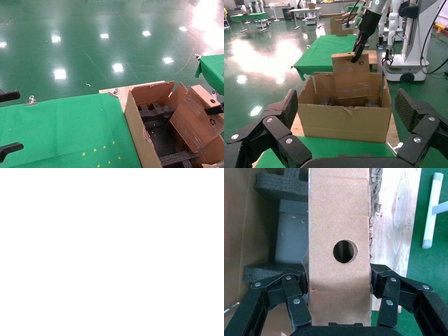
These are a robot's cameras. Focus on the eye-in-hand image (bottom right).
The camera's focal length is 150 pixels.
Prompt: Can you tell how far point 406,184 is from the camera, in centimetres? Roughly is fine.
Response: 104 centimetres

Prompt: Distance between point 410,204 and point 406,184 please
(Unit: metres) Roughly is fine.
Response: 0.13 metres

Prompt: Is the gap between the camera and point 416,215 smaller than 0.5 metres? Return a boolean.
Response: False

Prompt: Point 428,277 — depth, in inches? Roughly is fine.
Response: 46 inches

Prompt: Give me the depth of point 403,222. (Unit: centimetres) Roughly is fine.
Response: 107 centimetres

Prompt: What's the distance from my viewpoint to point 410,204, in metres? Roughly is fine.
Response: 1.06 metres

